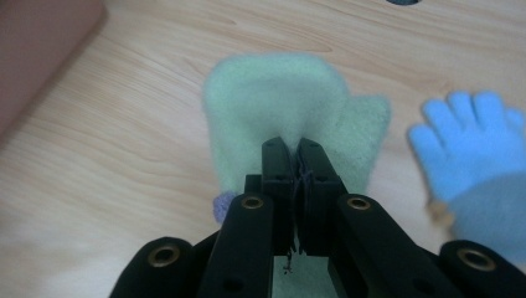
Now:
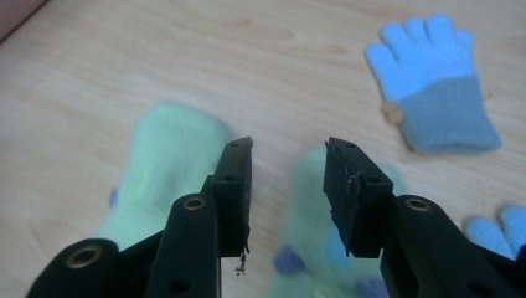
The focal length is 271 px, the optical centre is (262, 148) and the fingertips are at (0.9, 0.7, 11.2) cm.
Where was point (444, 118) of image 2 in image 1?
[501, 227]
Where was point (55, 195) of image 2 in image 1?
out of view
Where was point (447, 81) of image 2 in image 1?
[500, 177]
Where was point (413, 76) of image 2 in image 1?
[463, 168]
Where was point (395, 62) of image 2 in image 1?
[441, 150]
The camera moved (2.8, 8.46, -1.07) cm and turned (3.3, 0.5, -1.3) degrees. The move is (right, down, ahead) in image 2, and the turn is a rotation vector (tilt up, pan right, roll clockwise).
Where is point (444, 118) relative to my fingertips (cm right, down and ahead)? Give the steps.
In image 1: (501, 227)
Lens distortion: small
With the camera's turn undone = (501, 227) rotated by (-3.3, -0.5, 1.3) degrees = (499, 249)
Parallax in y = 249 - 118 = 131 px
Pixels from centre = 249 - 148 = 101 px
Depth = (focal length × move down - pixels from centre × move ahead) / parallax = (271 × 8.46 - 101 × (-1.07)) / 131 = (2292.66 - (-108.07)) / 131 = 2400.73 / 131 = 18.3 cm
Right of the camera ≈ 12.5 cm
Down from the camera ≈ -2.1 cm
From the fingertips = (right, down, depth) - fingertips = (12.5, -2.1, 18.3) - (0.9, 0.7, 11.2) = (11.6, -2.8, 7.1) cm
Between the fingers? no
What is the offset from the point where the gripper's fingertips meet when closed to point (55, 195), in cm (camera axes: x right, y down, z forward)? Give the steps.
In image 1: out of view, so can't triangulate
Depth ≈ 18.6 cm
Right of the camera ≈ -14.4 cm
Down from the camera ≈ 3.3 cm
From the fingertips = (right, down, depth) - fingertips = (-14.4, 3.3, 18.6) - (0.9, 0.7, 11.2) = (-15.3, 2.6, 7.4) cm
Between the fingers? no
